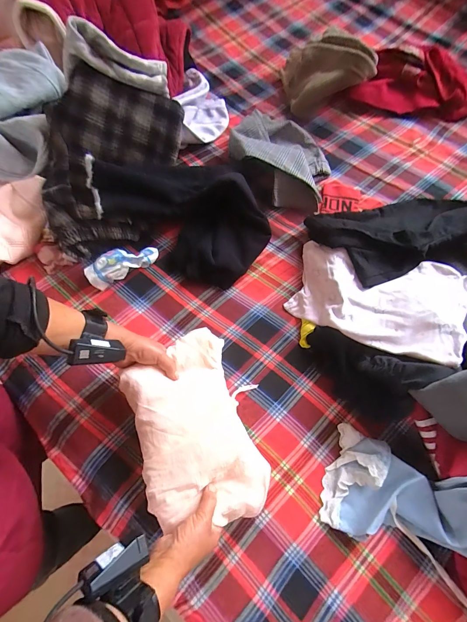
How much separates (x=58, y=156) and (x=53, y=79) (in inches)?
7.54

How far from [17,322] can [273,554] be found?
49.6cm

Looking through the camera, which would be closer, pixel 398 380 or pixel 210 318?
pixel 398 380

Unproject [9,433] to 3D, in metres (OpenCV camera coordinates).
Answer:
(-0.391, 0.214, 0.518)

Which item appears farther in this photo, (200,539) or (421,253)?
(421,253)

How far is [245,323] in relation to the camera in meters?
0.60

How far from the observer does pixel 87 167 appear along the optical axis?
0.54m

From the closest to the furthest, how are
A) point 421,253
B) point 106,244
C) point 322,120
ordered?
point 421,253, point 106,244, point 322,120

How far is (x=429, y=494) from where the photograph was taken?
47.1 cm

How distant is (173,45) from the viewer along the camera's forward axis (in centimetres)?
72.4

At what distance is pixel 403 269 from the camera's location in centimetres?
56.6

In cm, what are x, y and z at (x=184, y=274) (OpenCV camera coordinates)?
(-10.3, -7.8, 62.3)

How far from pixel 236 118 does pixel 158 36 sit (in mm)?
245

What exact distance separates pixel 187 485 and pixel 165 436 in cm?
7.8

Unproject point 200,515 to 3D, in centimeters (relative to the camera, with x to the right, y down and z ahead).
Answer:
(-4.5, 28.0, 40.6)

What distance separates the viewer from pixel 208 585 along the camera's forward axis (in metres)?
0.44

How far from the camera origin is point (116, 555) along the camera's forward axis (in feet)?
1.08

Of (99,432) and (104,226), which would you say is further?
(104,226)

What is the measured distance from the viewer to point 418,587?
1.511 ft

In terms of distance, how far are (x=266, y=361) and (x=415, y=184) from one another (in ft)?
1.89

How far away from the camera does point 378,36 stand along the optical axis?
91.0 centimetres

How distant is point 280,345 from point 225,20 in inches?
39.99

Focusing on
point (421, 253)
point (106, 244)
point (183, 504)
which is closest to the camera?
point (183, 504)
